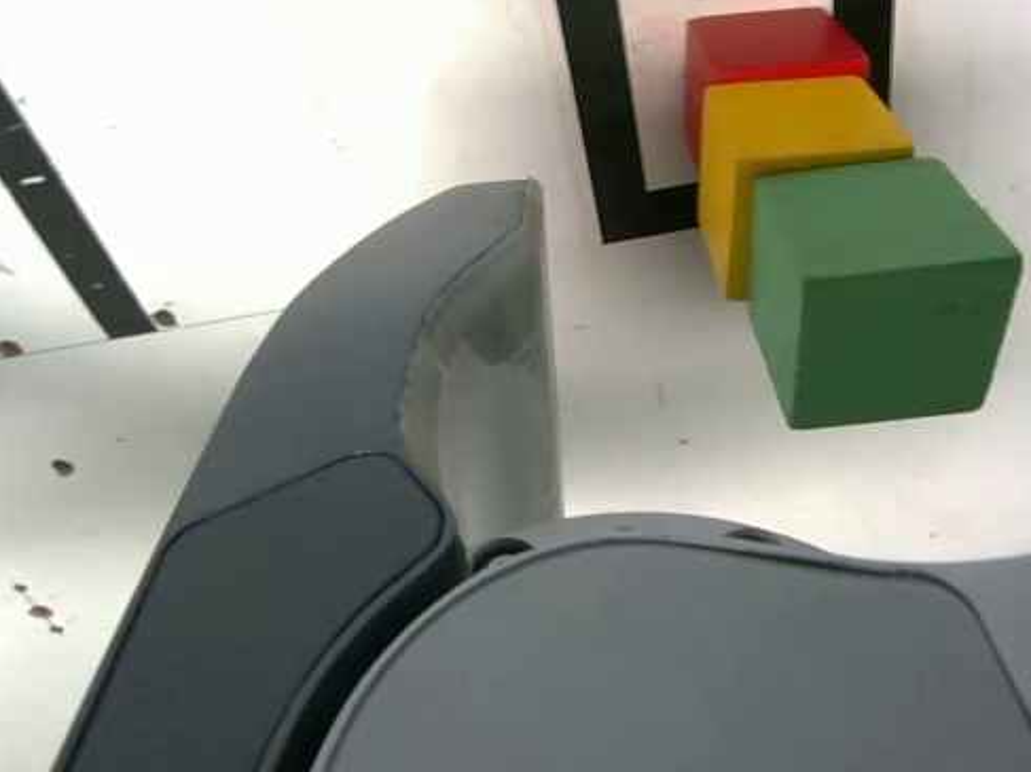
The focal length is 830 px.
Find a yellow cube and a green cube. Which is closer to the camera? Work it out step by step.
Yellow cube: at (767, 127), depth ≈ 19.1 cm
Green cube: at (885, 280), depth ≈ 15.0 cm
Depths: 15.0 < 19.1
Answer: green cube
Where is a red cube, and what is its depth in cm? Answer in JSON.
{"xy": [763, 43], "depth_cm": 22.4}
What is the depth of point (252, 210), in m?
0.280
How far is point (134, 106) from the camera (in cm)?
25.7
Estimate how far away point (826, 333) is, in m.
0.157
